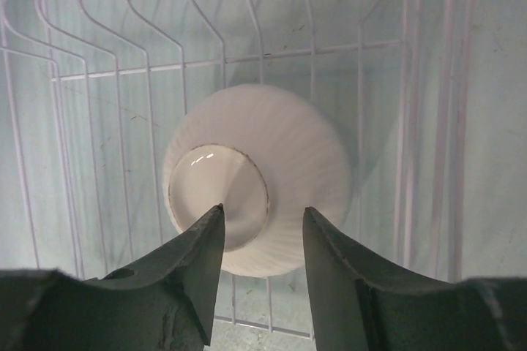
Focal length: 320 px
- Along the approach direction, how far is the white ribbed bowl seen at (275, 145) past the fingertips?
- 0.026 meters.
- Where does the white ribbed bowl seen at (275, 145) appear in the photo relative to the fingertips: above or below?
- Above.
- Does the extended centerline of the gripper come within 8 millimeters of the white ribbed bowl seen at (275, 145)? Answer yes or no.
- No.
